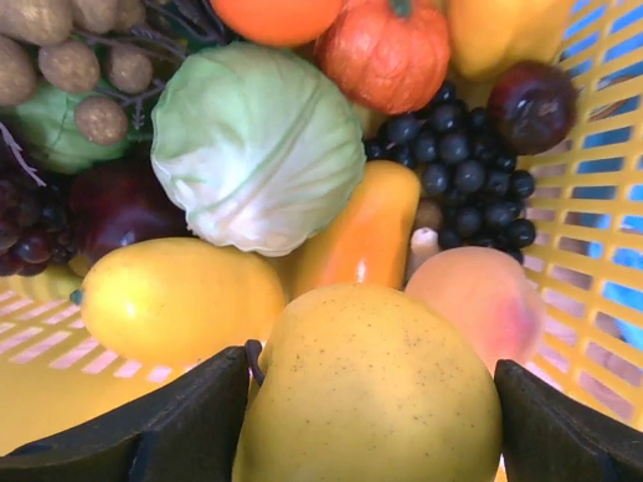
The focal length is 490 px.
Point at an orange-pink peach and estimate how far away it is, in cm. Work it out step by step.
Pixel: (481, 304)
Opposite edges: (437, 255), (537, 347)
Span in the image = sqrt((537 - 437)^2 + (347 - 255)^2) = 136 px
True span: about 7.0 cm
Distance from the camera = focal length * true span / span in the image = 490 * 7.0 / 136 = 25.2 cm
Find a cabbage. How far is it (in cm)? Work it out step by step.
Pixel: (255, 143)
Opposite edges: (173, 77), (332, 218)
Span in the image = sqrt((332 - 173)^2 + (218 - 77)^2) = 213 px
True span: about 9.3 cm
Distance from the camera = focal length * true span / span in the image = 490 * 9.3 / 213 = 21.4 cm
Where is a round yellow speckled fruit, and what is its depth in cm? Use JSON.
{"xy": [366, 435], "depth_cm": 10.9}
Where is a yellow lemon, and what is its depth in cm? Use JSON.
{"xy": [174, 298], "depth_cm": 20.9}
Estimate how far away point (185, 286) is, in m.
0.211
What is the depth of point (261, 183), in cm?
20.5
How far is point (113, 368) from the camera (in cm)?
23.6
